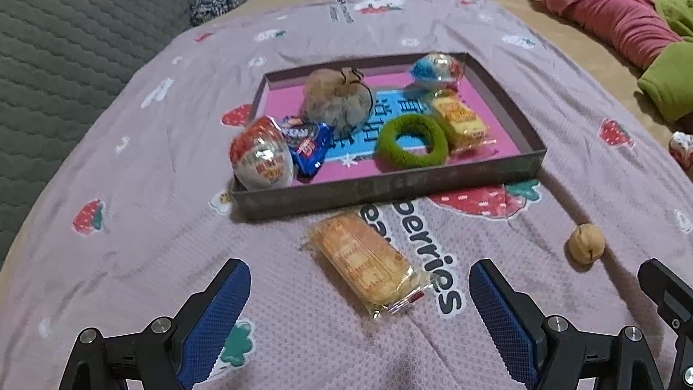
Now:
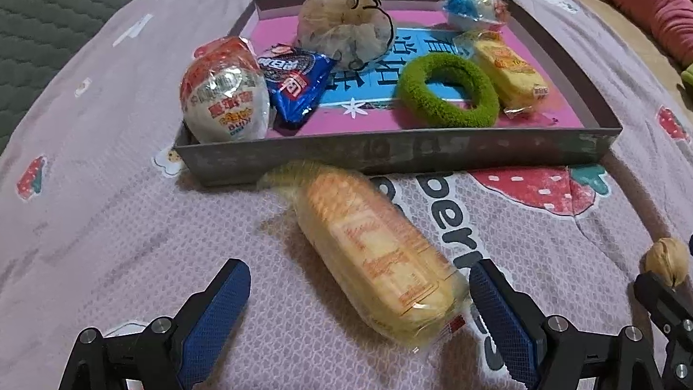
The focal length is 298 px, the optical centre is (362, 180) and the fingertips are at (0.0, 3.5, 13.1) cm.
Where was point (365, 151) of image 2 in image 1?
[358, 188]
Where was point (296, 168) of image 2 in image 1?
[313, 204]
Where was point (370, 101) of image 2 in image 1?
[359, 154]
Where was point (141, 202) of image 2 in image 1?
[203, 232]
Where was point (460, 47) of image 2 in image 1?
[424, 103]
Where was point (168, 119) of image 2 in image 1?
[215, 174]
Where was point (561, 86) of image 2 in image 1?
[504, 122]
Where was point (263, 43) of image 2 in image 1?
[278, 112]
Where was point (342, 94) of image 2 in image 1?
[340, 150]
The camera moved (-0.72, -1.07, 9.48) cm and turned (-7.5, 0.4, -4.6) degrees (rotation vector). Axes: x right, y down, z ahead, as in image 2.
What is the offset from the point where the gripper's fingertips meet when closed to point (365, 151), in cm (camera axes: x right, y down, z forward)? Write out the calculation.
In image 1: (358, 188)
Lens distortion: small
Without the rotation = (358, 188) rotated by (7.5, -0.4, 4.6) degrees = (357, 148)
Parallax in x = 357 − 365 = -8 px, too small to triangulate
Estimated depth ≈ 15.9 cm
Right of the camera = (x − centre x) × depth ÷ focal length = (365 − 362) × 15.9 ÷ 298 = 0.2 cm
Down from the camera = (y − centre y) × depth ÷ focal length = (151 − 180) × 15.9 ÷ 298 = -1.5 cm
Offset = (right, down, depth) − fingertips = (0.2, -1.5, 15.9) − (0.0, 3.5, 13.1) = (0.2, -5.0, 2.8) cm
Between the fingers? no
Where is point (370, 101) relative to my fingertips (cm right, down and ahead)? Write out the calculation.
In image 1: (359, 154)
Lens distortion: too large to triangulate
Estimated depth ≈ 20.5 cm
Right of the camera ≈ 0.5 cm
Down from the camera ≈ -5.6 cm
Offset = (right, down, depth) − fingertips = (0.5, -5.6, 20.5) − (0.0, 3.5, 13.1) = (0.5, -9.1, 7.4) cm
Between the fingers? no
